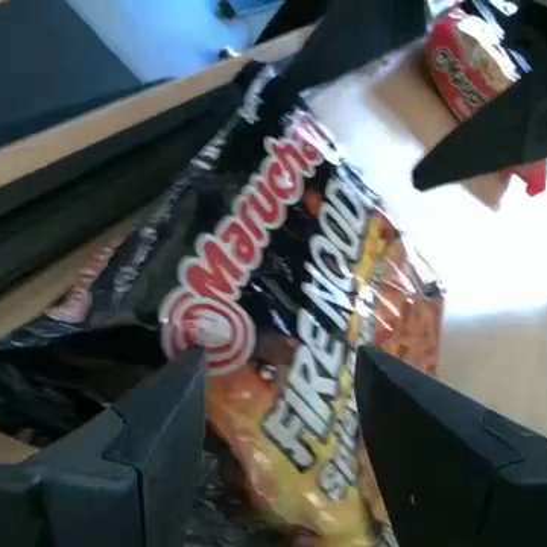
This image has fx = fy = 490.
Input: How far does the hand need to go straight ahead to be even with the dark brown Maruchan noodle packet at [268, 272], in centimetres?
Output: 2.5 cm
Input: Gripper needs to face the dark brown Maruchan noodle packet at [268, 272]. What's the shift across and up/down, in centimetres?
Output: Left: 0.1 cm and up: 1.3 cm
